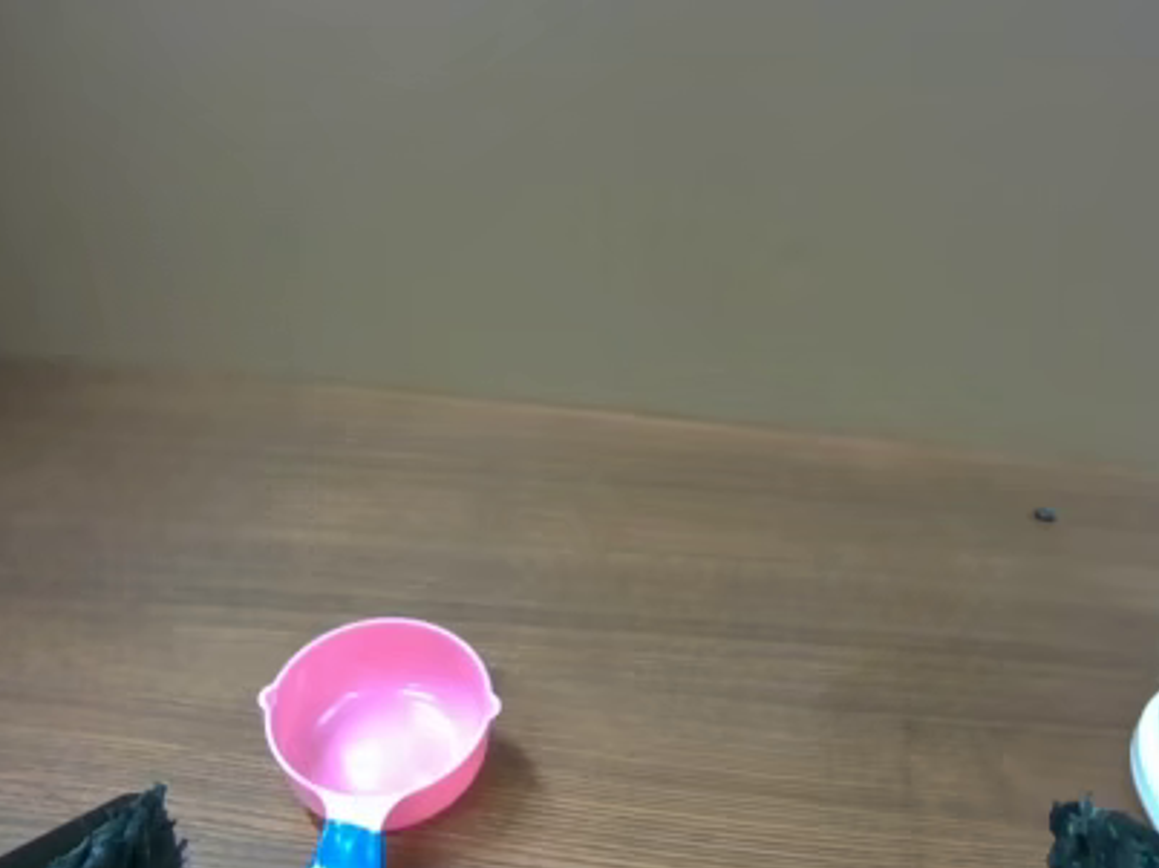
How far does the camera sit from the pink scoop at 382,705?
Approximately 32.8 cm.
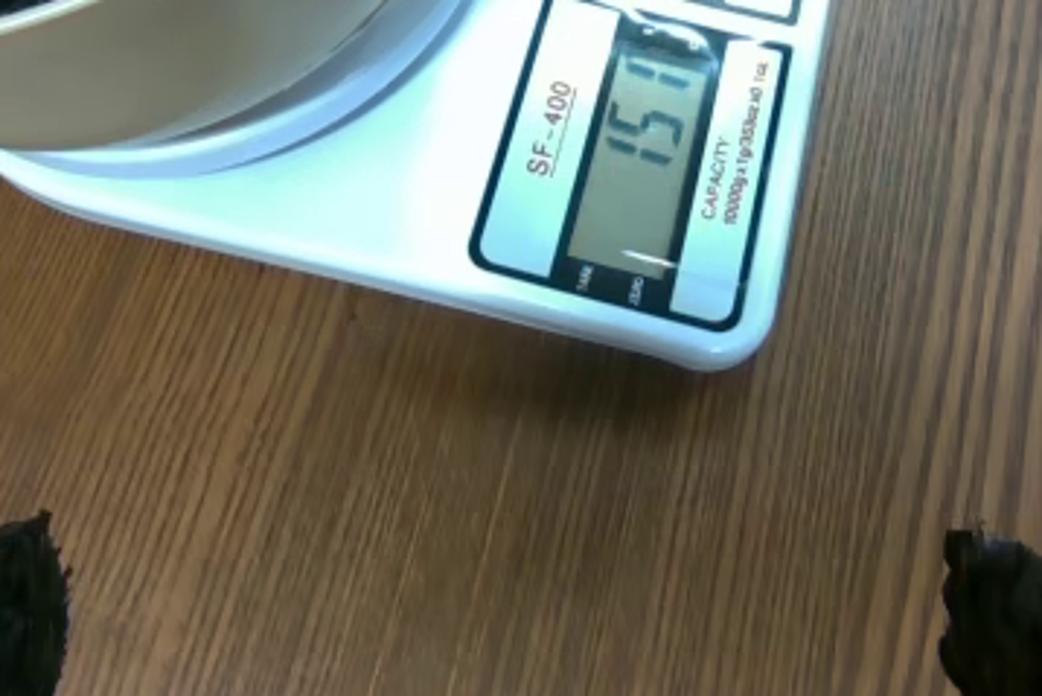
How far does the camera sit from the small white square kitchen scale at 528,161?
Approximately 19.8 cm.
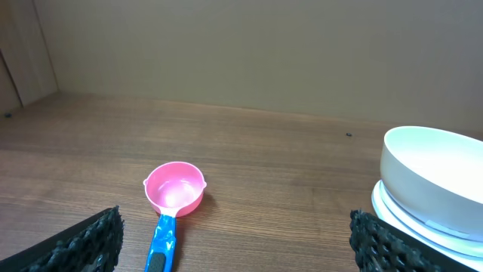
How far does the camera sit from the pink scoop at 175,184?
Approximately 32.8 cm.
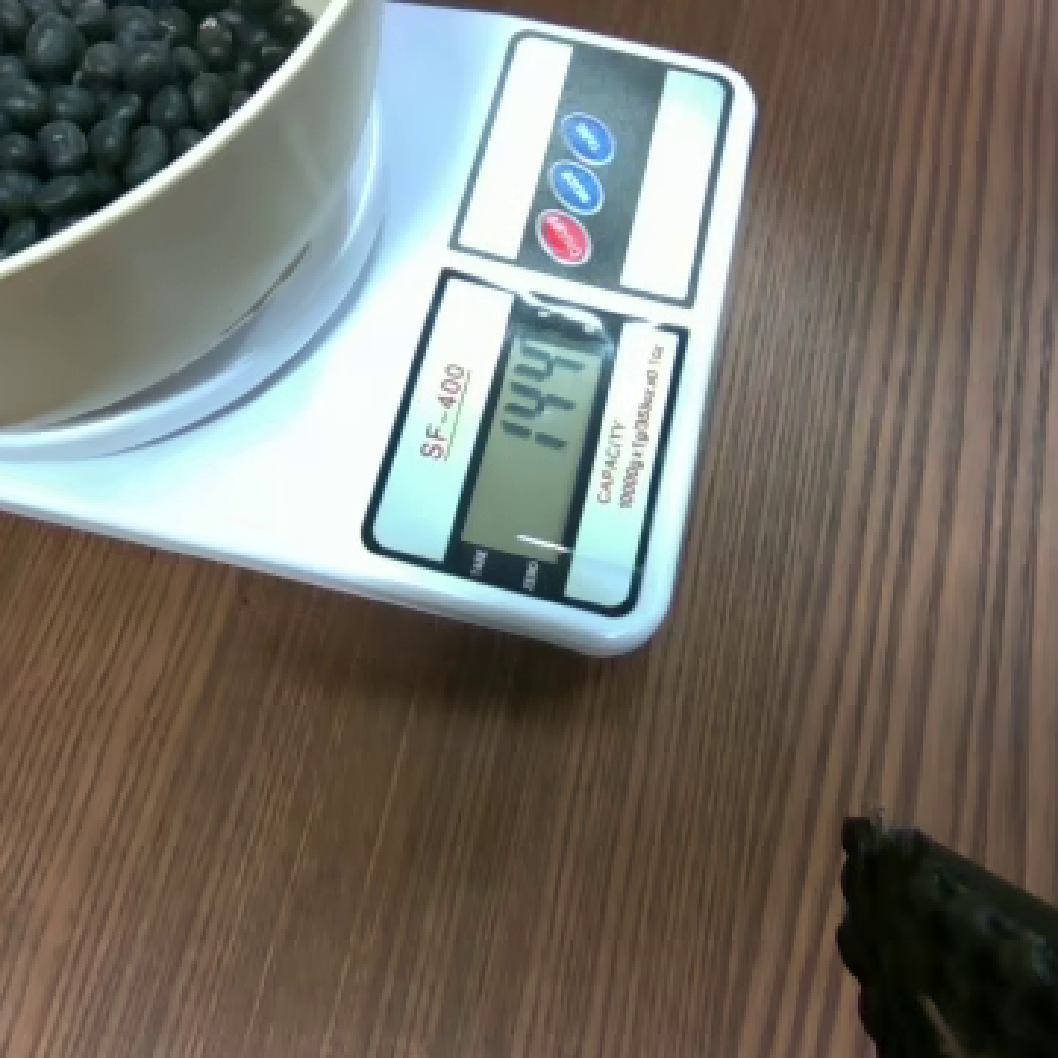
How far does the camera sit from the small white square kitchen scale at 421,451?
Approximately 19.8 cm.
